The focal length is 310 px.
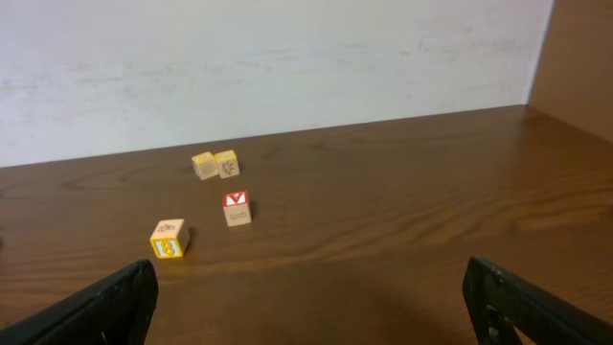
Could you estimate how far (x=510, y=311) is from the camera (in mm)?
75

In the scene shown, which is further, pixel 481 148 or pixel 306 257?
pixel 481 148

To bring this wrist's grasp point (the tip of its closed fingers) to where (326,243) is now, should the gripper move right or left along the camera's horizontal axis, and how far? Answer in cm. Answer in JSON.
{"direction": "right", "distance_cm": 2.5}

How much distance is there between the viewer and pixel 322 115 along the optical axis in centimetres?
61.0

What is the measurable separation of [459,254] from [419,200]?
0.10m

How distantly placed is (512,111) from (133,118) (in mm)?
743

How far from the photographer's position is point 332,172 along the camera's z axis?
481 millimetres

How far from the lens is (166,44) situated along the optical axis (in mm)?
515

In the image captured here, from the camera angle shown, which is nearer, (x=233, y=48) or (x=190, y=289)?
(x=190, y=289)

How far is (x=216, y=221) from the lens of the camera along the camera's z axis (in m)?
0.40

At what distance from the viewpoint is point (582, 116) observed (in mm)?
538

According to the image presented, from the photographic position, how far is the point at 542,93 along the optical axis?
61.2 centimetres

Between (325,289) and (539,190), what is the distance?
0.32 metres

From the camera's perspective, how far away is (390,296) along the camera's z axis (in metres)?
0.28

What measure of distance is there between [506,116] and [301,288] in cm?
55.9

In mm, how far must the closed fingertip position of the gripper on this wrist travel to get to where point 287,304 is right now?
208

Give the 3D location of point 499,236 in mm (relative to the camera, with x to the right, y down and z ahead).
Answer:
(214, 71, 336)

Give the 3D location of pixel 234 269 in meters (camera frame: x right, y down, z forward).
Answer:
(-0.073, 0.103, 0.326)

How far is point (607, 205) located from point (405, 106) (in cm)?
34.5

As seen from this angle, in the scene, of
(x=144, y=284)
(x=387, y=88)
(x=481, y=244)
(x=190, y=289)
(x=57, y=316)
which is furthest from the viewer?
(x=387, y=88)

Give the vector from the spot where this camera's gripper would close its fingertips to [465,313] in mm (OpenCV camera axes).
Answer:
(137, 86, 167)

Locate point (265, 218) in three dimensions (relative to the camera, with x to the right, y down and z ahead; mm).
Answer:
(-48, 59, 395)

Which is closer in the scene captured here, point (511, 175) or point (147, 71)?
point (511, 175)

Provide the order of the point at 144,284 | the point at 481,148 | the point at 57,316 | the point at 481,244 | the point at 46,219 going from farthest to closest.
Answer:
the point at 481,148 → the point at 46,219 → the point at 481,244 → the point at 144,284 → the point at 57,316

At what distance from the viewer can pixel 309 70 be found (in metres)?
0.56

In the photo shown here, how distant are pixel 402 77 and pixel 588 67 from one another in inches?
11.83

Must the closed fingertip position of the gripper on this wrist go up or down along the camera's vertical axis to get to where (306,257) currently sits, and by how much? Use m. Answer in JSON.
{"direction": "down", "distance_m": 0.057}
